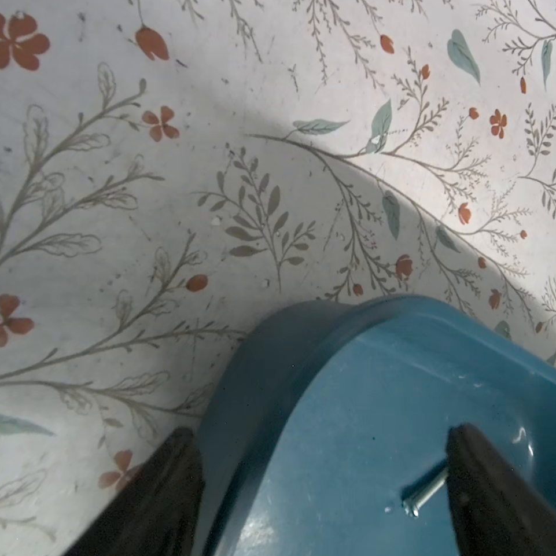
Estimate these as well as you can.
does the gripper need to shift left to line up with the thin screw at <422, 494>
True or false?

false

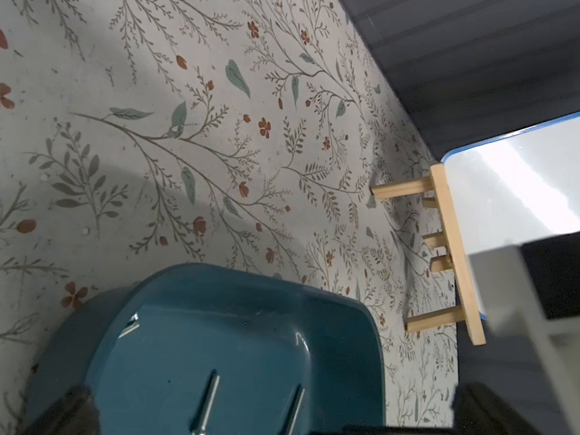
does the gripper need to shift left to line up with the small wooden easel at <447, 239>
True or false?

false

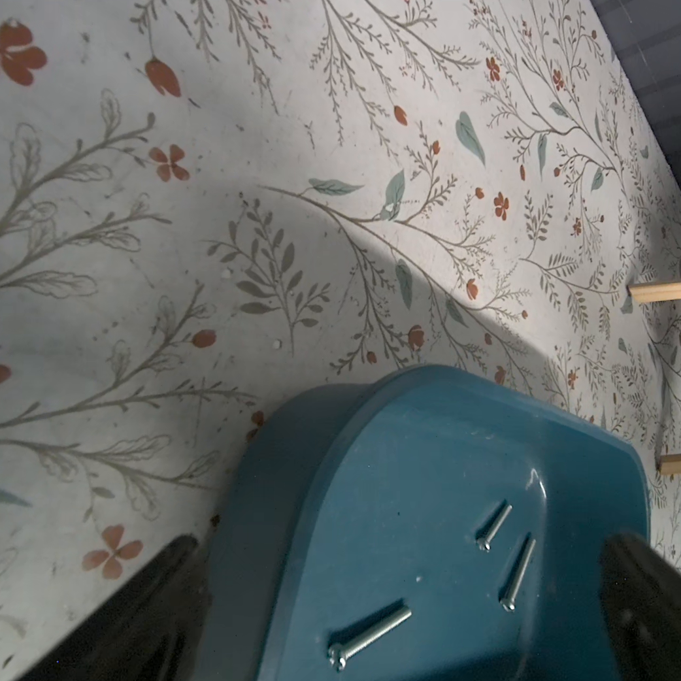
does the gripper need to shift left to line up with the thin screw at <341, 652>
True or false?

true

